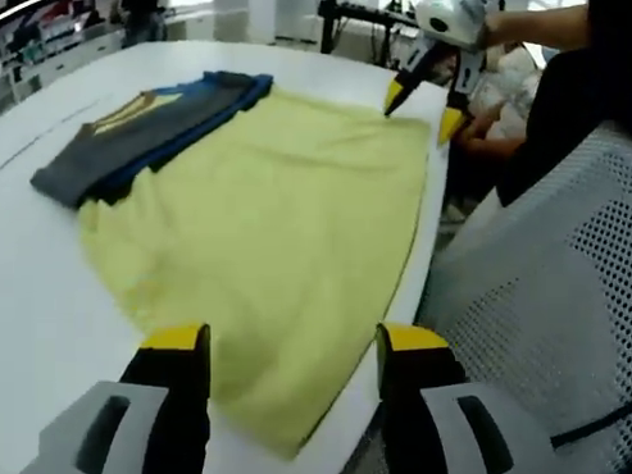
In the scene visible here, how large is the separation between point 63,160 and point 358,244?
0.348m

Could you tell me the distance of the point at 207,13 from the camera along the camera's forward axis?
6.909 ft

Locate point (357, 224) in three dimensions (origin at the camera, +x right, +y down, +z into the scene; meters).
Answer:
(0.031, -0.009, 0.204)

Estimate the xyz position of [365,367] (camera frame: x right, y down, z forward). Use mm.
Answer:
(28, 72, 137)

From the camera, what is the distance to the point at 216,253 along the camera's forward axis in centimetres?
17.2

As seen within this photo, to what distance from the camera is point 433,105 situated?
409 millimetres

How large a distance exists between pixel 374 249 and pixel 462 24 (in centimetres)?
24.9

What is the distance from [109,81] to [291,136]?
526 millimetres

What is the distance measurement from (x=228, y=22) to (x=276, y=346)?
4345mm

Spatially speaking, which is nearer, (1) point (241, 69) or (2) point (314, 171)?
(2) point (314, 171)

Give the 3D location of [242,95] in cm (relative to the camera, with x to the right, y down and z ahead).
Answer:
(-9.4, -18.6, 31.5)

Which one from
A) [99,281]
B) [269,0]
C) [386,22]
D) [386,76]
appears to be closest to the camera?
[99,281]

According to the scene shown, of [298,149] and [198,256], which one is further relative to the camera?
[298,149]

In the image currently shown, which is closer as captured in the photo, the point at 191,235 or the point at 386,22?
the point at 191,235

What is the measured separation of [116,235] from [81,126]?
259 mm

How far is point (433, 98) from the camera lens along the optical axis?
44.0 cm

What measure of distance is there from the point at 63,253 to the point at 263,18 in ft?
15.593

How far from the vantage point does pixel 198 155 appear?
0.239 metres

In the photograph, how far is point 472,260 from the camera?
6.56 inches

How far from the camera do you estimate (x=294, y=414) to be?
11.4 centimetres

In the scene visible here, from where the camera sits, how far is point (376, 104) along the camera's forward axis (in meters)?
0.367

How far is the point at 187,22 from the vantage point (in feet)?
6.237

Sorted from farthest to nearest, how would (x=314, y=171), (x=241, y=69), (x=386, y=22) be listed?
(x=386, y=22), (x=241, y=69), (x=314, y=171)
